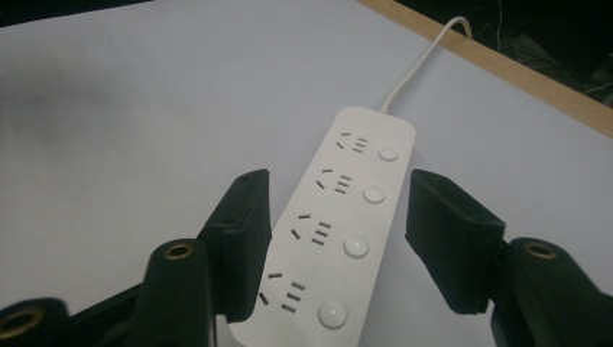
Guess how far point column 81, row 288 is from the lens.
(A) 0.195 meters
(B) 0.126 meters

A

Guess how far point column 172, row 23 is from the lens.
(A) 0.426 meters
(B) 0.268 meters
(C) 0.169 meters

A

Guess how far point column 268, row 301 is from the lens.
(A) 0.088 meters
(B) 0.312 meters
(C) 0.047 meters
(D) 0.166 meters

D

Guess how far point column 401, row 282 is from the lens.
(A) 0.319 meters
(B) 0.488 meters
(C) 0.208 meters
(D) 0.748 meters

C

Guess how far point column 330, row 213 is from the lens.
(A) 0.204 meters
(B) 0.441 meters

A

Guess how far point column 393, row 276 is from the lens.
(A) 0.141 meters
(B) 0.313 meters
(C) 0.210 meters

C

